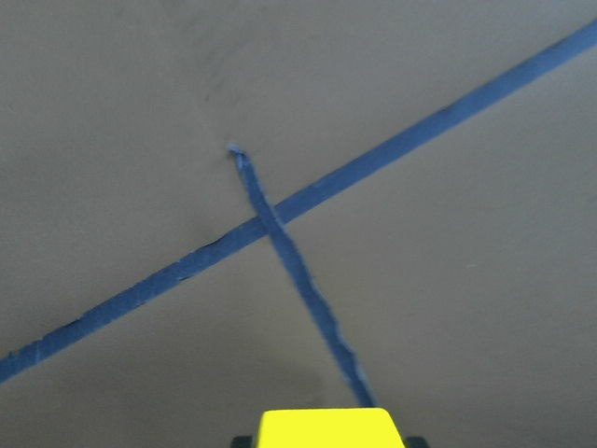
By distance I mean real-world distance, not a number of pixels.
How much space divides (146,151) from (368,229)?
0.357 feet

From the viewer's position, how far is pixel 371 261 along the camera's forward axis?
7.88 inches

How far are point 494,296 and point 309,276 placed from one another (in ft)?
0.282

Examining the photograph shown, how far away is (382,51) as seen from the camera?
20.1cm

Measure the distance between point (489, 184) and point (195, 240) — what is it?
0.138m

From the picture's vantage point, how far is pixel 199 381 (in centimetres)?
20.0

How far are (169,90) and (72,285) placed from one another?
0.331 feet

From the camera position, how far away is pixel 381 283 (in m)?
0.200

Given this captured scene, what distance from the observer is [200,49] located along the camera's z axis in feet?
0.659

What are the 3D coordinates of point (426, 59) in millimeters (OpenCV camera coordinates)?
(59, -77, 200)

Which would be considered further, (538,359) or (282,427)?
(538,359)

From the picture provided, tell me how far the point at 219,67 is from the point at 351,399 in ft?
0.541

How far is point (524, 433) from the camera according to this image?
199mm

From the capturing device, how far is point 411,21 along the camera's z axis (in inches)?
7.89

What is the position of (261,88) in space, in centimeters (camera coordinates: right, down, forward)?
(-1.7, -6.4, 20.1)

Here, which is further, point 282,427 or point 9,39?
point 9,39

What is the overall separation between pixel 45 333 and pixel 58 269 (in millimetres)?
30

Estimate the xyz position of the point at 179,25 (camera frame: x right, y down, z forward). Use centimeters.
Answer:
(-5.5, -9.3, 20.1)

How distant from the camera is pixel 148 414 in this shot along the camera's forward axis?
0.200m

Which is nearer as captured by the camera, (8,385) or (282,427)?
(282,427)

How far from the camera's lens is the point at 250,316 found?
0.656 ft
